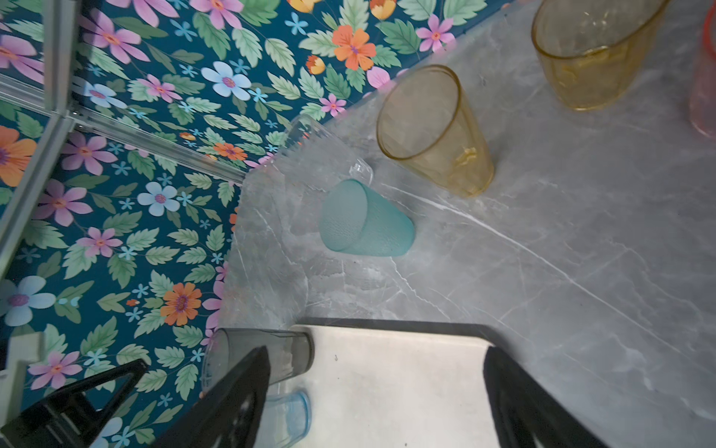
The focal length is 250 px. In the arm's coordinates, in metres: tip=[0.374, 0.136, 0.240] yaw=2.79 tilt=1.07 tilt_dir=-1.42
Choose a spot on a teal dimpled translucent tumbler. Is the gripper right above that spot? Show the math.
Teal dimpled translucent tumbler: pixel (364, 226)
Spot straight below the gripper: (515, 342)
Error right in the image ≈ -0.092 m
Error up in the image ≈ 0.104 m
Image right, in the arm's axes = (cos(yaw), sin(yaw)) = (cos(2.79), sin(2.79)) = (-0.939, 0.344)
Image up, in the arm's axes = (-sin(yaw), cos(yaw)) = (-0.344, -0.939)
Move = error right * image right + error up * image up = -0.092 * (-0.939, 0.344) + 0.104 * (-0.344, -0.939) = (0.051, -0.129) m
Goal = tip + move = (0.374, 0.136) + (0.051, -0.129) = (0.425, 0.007) m
Length of the move = sqrt(0.051^2 + (-0.129)^2) = 0.139 m
Lined up (within 0.02 m)? 0.139 >= 0.02, so no
